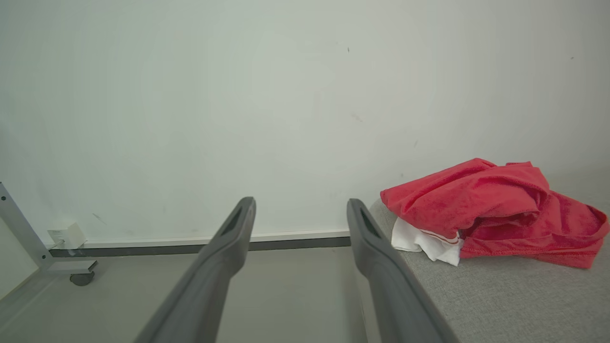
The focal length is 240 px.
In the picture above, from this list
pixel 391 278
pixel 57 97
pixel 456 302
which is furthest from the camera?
pixel 57 97

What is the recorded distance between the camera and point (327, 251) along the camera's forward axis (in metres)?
0.798

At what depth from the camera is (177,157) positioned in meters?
0.685

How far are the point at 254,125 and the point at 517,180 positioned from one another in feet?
1.832

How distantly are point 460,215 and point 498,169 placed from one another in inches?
2.95

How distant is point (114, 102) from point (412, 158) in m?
0.834

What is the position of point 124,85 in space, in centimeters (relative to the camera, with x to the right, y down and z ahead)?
(-46.9, -27.4, 59.8)

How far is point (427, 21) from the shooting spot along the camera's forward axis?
50.3 centimetres

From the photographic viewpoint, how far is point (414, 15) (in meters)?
0.499

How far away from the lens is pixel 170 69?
1.892ft

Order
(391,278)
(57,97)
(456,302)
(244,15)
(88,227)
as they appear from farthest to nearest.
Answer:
(88,227), (57,97), (244,15), (456,302), (391,278)

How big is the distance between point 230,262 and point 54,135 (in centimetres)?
95.1

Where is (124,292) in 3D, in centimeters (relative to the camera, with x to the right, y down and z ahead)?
(-56.3, 32.5, 71.8)

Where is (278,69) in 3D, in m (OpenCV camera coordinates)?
(-0.061, -0.294, 0.565)

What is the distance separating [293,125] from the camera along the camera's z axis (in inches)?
24.69

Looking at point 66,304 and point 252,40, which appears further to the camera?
point 66,304

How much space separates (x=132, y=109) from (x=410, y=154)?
0.773 metres

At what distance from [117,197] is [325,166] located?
68.9cm

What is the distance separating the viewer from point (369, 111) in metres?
0.600

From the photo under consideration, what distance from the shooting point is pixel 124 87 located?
0.600m

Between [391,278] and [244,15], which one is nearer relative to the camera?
[391,278]

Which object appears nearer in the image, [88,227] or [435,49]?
[435,49]

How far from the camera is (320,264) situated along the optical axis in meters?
0.751
